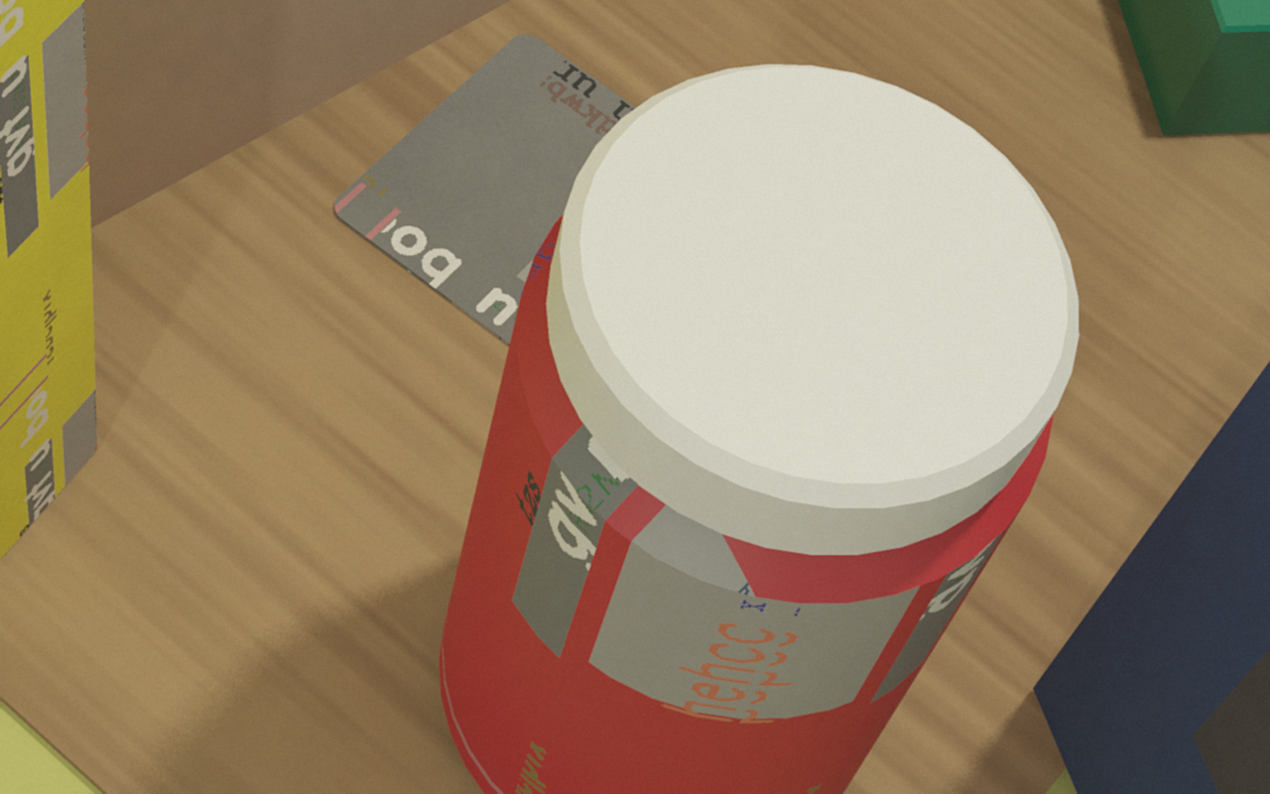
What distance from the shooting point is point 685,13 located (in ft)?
1.499

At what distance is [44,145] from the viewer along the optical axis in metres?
0.311

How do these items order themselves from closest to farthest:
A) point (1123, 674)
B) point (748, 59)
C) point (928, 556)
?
1. point (928, 556)
2. point (1123, 674)
3. point (748, 59)

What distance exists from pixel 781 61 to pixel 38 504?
6.27 inches

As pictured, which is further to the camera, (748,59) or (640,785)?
(748,59)

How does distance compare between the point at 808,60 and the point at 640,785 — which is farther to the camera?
the point at 808,60

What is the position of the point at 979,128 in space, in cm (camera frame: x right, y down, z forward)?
(6.3, -4.9, 45.5)

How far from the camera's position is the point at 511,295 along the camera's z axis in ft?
1.371

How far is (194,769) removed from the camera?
0.367 metres

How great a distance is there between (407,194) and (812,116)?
141 mm

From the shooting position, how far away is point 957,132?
29.9cm

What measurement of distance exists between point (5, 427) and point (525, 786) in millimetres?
89

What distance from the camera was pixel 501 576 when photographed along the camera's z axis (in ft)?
1.058

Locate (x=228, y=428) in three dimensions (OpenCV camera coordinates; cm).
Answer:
(-6.4, 0.5, 39.7)

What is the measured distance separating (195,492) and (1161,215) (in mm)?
181

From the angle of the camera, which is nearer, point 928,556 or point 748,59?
point 928,556

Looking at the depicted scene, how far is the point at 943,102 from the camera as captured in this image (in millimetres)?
456

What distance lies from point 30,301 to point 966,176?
0.415 feet

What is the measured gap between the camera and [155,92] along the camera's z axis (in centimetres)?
39.4

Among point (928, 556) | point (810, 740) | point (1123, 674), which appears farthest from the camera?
point (1123, 674)

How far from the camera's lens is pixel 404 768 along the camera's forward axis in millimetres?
372

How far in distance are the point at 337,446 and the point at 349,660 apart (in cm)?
3.7

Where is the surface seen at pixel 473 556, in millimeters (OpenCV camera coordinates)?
(-22, 21, 336)
